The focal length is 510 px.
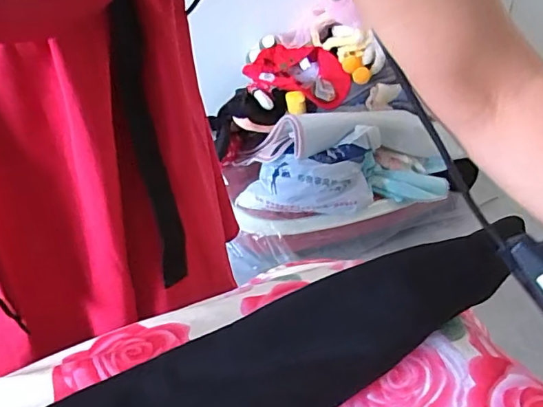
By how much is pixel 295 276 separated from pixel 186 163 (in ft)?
0.530

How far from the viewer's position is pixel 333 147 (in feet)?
3.826

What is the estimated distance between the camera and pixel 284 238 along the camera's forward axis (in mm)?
1217

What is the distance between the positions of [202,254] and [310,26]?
888mm

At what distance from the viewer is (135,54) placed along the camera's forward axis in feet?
1.462

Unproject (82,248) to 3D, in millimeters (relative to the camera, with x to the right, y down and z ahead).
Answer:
(-197, 47, 529)

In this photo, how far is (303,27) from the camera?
50.88 inches

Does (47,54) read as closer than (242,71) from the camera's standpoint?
Yes

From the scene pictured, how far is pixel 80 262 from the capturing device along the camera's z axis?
53.6cm

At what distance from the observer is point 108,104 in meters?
0.440

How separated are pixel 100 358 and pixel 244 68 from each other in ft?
3.304

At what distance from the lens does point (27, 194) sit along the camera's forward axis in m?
0.472

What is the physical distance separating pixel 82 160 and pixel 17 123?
60 millimetres

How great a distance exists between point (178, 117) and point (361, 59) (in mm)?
862

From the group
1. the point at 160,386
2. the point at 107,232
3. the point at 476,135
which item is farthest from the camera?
the point at 107,232

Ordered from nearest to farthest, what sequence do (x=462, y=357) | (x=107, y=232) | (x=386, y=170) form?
1. (x=462, y=357)
2. (x=107, y=232)
3. (x=386, y=170)

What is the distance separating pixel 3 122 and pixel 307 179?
2.623 ft

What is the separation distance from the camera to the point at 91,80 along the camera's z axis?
0.420m

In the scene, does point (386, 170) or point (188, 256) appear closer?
point (188, 256)

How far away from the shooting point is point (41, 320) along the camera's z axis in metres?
0.528

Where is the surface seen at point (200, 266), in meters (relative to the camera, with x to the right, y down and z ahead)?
(-0.081, 0.072, 0.584)

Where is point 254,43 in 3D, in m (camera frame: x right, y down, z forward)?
(-0.045, -0.416, 1.321)

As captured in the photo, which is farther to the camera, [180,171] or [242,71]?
[242,71]
